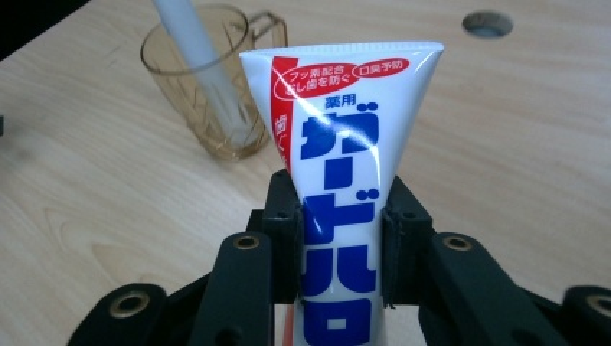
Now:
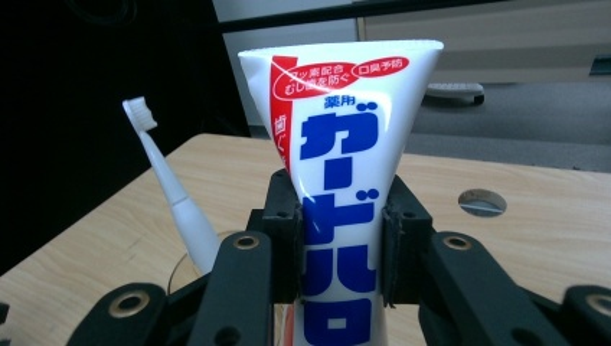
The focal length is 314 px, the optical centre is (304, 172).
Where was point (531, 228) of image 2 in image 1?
[528, 50]
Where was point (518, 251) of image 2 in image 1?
[507, 69]
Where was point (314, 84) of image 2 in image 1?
moved
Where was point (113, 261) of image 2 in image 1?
[94, 65]
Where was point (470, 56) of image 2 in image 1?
out of view
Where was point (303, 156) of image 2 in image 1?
moved
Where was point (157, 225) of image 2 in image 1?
[137, 33]
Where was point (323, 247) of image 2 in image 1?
moved
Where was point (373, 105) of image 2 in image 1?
moved
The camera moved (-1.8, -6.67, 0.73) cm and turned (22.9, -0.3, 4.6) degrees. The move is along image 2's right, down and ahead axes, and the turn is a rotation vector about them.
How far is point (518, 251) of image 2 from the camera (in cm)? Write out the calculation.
Match in image 1: (507, 69)
Lens distortion: small
Corrected for the turn = (507, 69) rotated by (-22.9, 0.3, -4.6) degrees = (494, 183)
Shift in y = 183 - 251 = -68 px
Pixels from centre = 183 - 172 = 11 px
Depth = (focal length * move down - pixels from centre * move ahead) / shift = (314 * (-6.67) - 11 * 0.73) / (-68) = (-2094.38 - 8.03) / (-68) = -2102.41 / (-68) = 30.9 cm
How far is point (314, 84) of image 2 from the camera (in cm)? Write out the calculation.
Match in image 1: it moved, so can't triangulate
Depth by eye: about 8.3 cm
